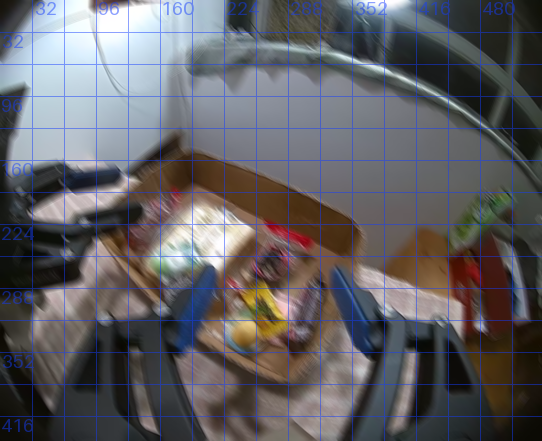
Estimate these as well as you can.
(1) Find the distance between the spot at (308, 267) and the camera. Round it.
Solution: 23 cm.
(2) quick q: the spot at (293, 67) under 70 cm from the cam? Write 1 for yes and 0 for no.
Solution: 1
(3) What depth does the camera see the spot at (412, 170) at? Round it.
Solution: 51 cm.
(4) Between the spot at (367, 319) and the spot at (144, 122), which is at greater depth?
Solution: The spot at (144, 122).
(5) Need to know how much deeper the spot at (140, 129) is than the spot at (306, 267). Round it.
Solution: 30 cm.
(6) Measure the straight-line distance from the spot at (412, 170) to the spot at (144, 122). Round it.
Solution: 84 cm.
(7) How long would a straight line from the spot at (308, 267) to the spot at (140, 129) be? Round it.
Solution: 64 cm.
